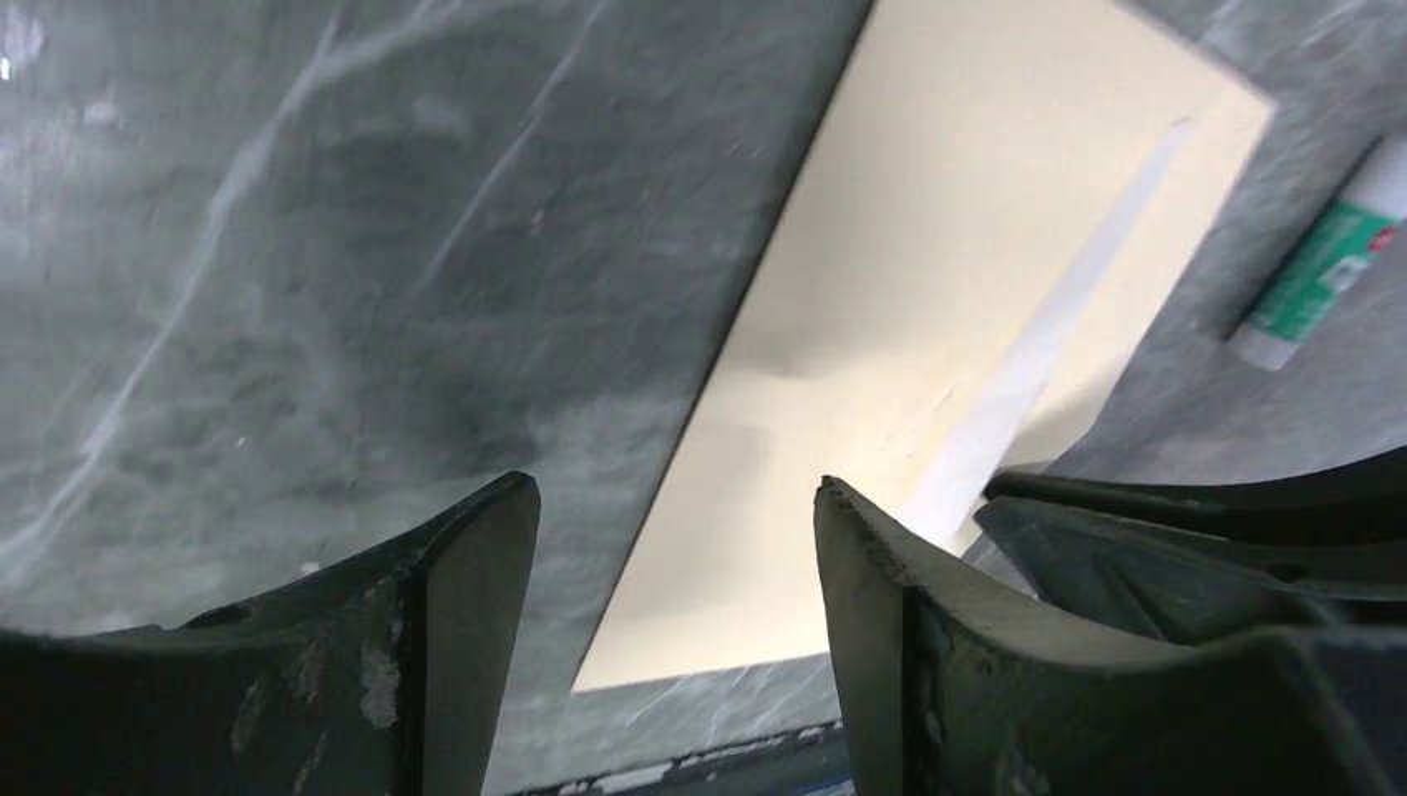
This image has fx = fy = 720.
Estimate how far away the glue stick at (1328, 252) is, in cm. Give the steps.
Real span ≈ 2.1 cm
Edges: (1306, 235), (1357, 276)
Apparent span = √((1357 − 1306)² + (276 − 235)²) = 65 px
Depth = focal length × real span / apparent span = 720 × 2.1 / 65 = 23.3 cm
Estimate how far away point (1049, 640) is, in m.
0.066
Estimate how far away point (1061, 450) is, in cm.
26.3
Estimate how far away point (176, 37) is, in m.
0.091
